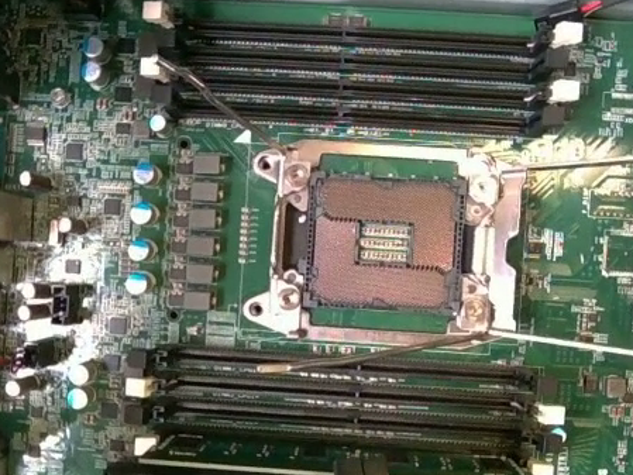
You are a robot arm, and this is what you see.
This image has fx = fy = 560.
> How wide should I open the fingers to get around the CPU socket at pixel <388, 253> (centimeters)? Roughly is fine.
Somewhere near 9 cm.
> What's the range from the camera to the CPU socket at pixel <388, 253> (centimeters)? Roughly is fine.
That's 21 cm.
